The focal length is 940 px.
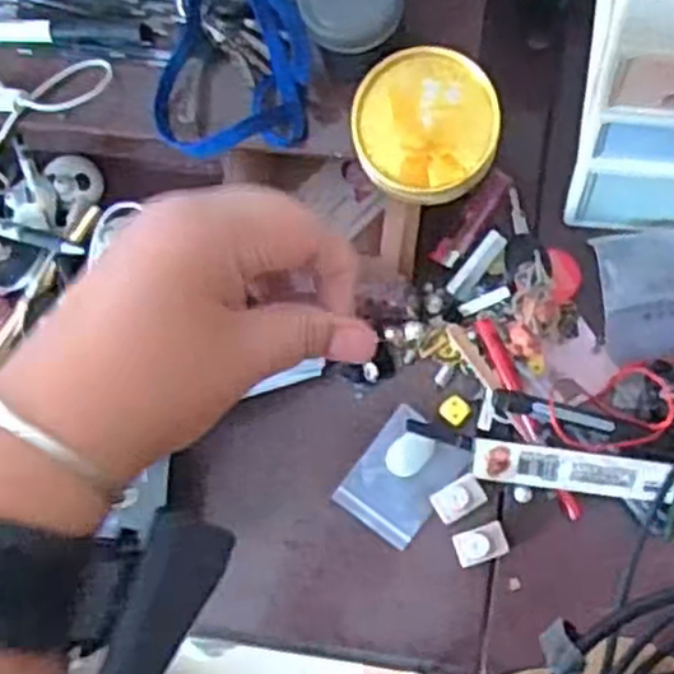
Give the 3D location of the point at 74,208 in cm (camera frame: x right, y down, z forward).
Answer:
(-18.7, -9.2, 68.9)

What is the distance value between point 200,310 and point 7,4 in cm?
40.2

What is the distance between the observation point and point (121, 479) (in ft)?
0.996

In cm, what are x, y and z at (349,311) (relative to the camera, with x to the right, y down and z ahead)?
(0.5, -0.9, 34.5)

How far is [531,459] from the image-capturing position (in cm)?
58.1

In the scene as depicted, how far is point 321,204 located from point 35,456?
393 millimetres

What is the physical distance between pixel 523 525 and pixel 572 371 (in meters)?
0.108

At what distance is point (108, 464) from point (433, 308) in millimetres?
367

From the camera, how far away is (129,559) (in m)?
0.313

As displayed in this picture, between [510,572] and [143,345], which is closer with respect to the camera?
[143,345]

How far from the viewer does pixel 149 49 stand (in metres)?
0.597

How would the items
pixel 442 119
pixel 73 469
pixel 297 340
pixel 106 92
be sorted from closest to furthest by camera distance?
pixel 73 469 → pixel 297 340 → pixel 442 119 → pixel 106 92

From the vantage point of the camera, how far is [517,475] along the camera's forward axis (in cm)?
58.5

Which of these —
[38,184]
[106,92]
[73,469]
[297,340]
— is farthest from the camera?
[38,184]

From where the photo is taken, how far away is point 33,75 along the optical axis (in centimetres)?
60.7

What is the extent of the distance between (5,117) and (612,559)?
0.479 metres

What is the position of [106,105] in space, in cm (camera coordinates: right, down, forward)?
(-14.2, -14.3, 59.7)

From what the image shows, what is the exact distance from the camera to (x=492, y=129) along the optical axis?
0.529m

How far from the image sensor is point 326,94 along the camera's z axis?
608 mm

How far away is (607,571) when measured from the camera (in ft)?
1.968

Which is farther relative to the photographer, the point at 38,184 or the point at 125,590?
the point at 38,184

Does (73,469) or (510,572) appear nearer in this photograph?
(73,469)

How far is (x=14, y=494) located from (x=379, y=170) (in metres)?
0.311
